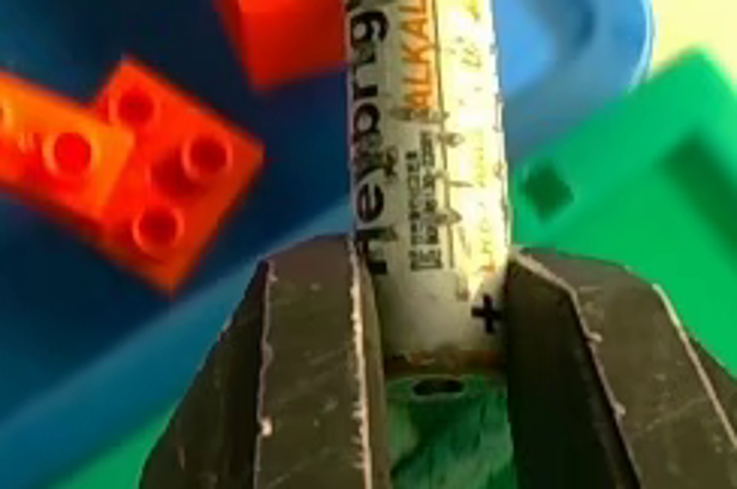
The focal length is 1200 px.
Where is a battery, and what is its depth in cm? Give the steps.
Pixel: (418, 119)
Edge pixels: (353, 128), (503, 119)
Apparent size = √((503 - 353)² + (128 - 119)²) = 150 px
Real size ≈ 1.5 cm
Depth = focal length · real size / apparent size = 1200 · 1.5 / 150 = 12.0 cm
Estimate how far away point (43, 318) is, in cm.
21.3
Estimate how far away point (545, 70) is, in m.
0.19
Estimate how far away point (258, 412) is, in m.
0.08
